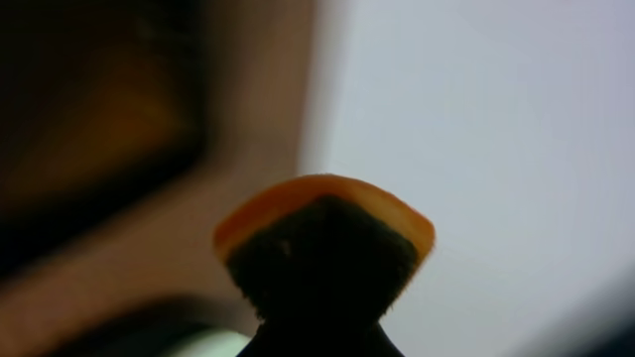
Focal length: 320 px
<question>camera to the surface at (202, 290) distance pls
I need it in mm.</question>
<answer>353</answer>
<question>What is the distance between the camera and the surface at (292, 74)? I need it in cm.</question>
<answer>29.2</answer>
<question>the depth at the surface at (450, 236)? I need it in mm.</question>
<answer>376</answer>
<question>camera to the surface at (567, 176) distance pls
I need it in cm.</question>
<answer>27.2</answer>
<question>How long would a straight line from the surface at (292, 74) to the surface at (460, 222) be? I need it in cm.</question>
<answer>24.2</answer>
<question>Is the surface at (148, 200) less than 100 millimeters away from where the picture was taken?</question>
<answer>no</answer>
